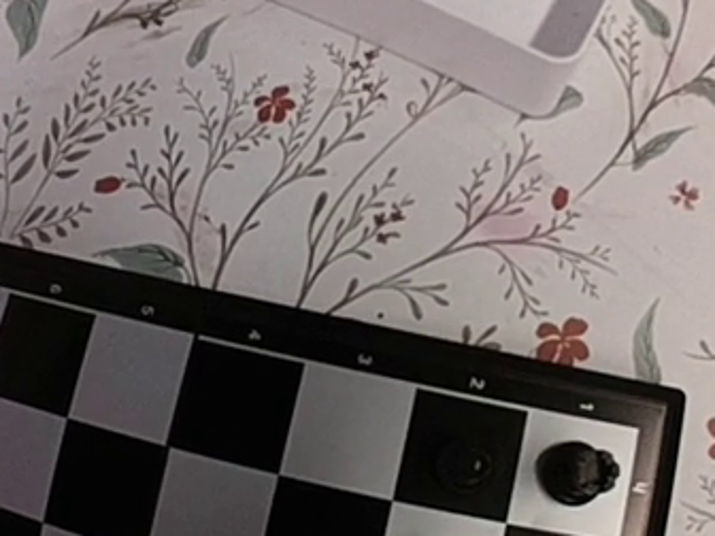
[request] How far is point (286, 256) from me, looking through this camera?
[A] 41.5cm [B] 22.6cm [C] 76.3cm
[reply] B
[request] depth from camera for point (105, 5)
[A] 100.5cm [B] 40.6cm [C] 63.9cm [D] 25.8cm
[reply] D
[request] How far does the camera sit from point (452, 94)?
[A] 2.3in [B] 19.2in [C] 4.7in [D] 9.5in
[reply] D
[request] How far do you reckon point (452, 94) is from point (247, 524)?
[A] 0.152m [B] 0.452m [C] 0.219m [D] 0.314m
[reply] A
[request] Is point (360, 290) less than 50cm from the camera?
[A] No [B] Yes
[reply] B
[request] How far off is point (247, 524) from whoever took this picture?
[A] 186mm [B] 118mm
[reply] A
